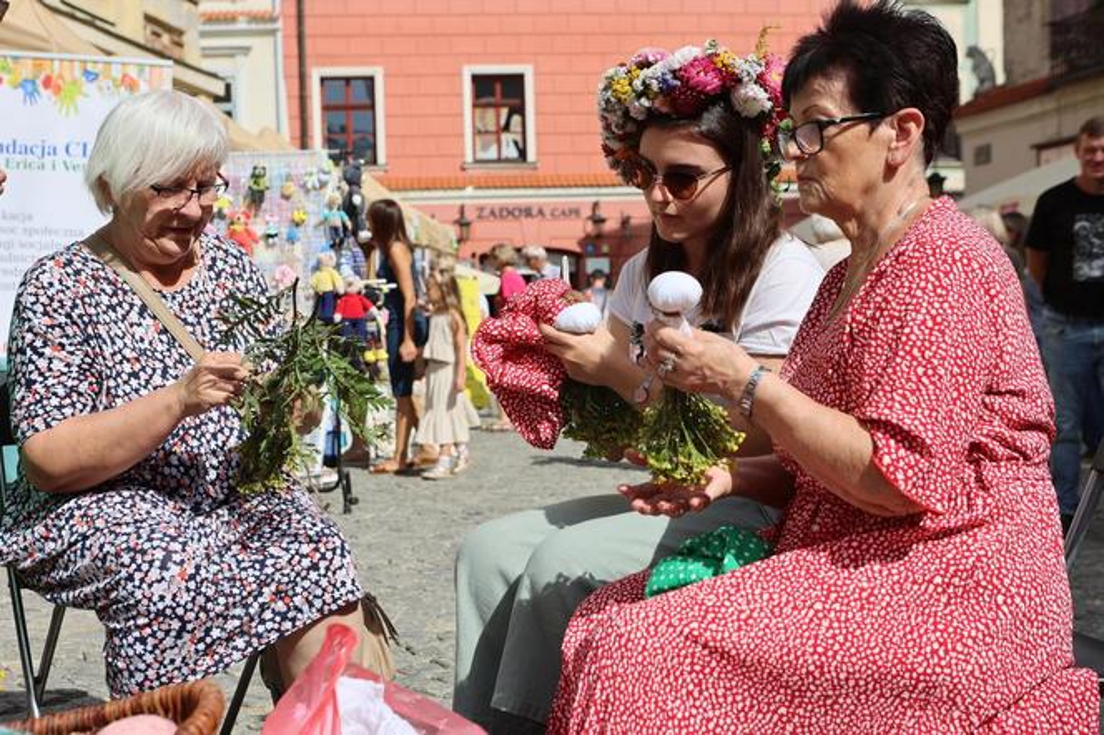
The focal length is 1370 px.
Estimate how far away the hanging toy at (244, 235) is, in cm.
869.5
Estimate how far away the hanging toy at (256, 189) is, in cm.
909.4
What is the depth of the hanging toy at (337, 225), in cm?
925.8
